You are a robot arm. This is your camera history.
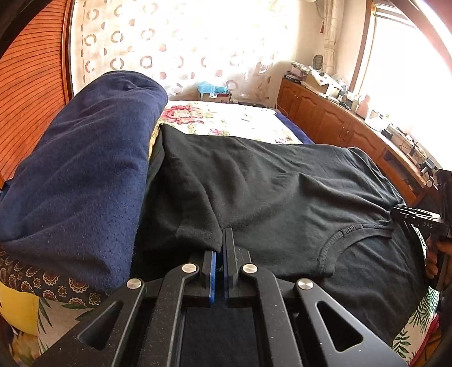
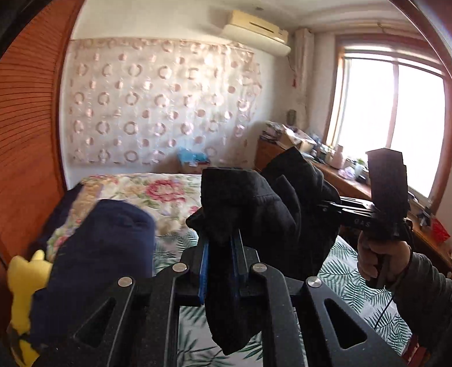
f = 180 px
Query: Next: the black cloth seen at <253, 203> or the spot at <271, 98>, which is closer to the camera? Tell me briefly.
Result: The black cloth seen at <253, 203>, it seems.
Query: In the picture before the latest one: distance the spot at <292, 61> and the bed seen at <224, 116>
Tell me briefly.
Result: 138.2cm or so.
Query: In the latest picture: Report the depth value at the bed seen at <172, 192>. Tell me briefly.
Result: About 107.5cm.
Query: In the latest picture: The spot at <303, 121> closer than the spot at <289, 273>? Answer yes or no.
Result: No
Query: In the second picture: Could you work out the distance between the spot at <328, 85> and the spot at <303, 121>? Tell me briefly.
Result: Approximately 53.5cm.
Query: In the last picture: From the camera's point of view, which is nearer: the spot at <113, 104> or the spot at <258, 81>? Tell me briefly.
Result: That would be the spot at <113, 104>.
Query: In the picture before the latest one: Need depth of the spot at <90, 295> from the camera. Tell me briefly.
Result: It's 5.7cm away.
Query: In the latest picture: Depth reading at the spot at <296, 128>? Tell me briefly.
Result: Its depth is about 192.5cm.
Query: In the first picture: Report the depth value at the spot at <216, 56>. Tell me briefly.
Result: The spot at <216, 56> sits about 145.5cm away.
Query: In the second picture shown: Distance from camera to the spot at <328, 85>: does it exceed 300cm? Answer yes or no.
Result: No
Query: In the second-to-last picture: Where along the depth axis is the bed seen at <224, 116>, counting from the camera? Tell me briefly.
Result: Roughly 105.3cm.
